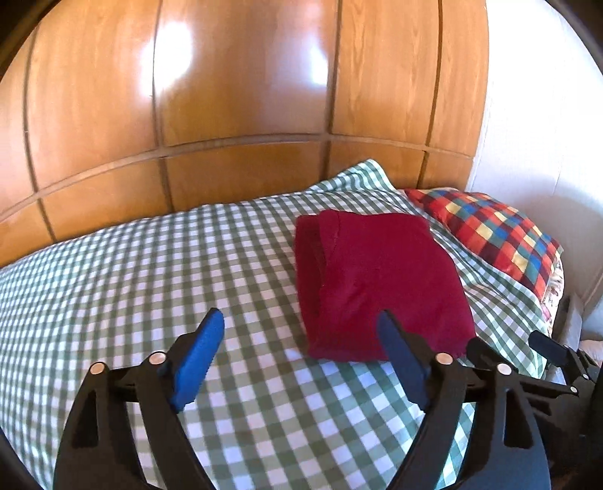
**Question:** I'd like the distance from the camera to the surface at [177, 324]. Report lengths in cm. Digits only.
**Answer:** 23.8

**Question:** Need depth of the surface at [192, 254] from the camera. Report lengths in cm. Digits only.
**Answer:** 34.3

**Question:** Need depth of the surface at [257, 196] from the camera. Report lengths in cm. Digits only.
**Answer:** 56.0

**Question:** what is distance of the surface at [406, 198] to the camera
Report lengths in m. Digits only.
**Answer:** 0.570

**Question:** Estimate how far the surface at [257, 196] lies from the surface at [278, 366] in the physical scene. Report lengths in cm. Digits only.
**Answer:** 43.7

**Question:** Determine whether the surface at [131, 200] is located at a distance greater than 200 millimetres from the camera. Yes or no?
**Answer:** yes

